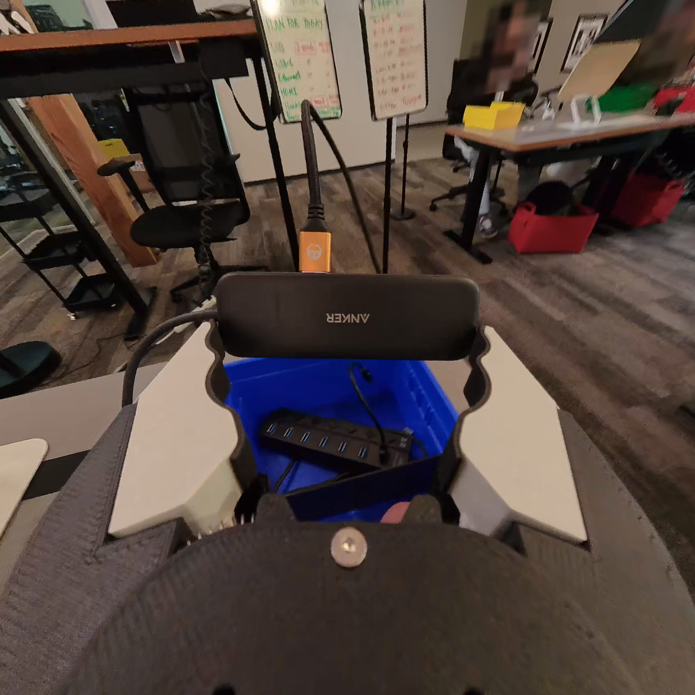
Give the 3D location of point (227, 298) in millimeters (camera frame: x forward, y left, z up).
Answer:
(131, 54, 22)

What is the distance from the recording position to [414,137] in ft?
15.998

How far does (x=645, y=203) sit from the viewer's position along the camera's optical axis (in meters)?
2.158

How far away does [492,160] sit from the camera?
1.856m

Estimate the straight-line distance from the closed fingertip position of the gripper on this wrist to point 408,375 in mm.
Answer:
195

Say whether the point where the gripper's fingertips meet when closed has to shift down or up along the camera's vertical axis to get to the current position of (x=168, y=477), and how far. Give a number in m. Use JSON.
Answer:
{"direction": "down", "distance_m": 0.043}

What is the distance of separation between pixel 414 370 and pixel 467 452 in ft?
0.808

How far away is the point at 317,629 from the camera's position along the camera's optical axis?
0.041m

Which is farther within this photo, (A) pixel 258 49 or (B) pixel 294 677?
(A) pixel 258 49

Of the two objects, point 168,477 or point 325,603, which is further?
point 168,477

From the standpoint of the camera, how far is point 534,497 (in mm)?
61

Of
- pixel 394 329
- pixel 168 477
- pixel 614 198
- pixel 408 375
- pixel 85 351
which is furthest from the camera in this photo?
pixel 614 198

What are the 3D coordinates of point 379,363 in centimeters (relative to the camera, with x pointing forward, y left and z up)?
(35.6, -3.9, -1.9)

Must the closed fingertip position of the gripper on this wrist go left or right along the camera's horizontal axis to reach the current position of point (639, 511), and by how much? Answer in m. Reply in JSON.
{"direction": "right", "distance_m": 0.059}

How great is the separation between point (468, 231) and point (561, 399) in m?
1.396

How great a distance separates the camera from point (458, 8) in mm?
4747

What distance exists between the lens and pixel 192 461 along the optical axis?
0.222 feet

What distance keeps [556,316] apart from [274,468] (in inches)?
70.28

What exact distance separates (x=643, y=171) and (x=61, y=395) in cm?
349.4

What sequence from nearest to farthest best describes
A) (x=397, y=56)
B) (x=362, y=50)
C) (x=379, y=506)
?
(x=379, y=506), (x=397, y=56), (x=362, y=50)

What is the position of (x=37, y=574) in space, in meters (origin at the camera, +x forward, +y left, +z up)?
(0.049, 0.052, -0.038)

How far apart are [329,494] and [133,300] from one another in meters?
2.047

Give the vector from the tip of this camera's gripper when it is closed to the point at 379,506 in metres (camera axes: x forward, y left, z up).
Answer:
(0.141, -0.032, -0.175)

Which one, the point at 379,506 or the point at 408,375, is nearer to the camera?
the point at 379,506

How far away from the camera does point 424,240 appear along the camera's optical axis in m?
2.384

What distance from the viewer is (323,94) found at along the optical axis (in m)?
1.020

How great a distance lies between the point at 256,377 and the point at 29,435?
0.339m
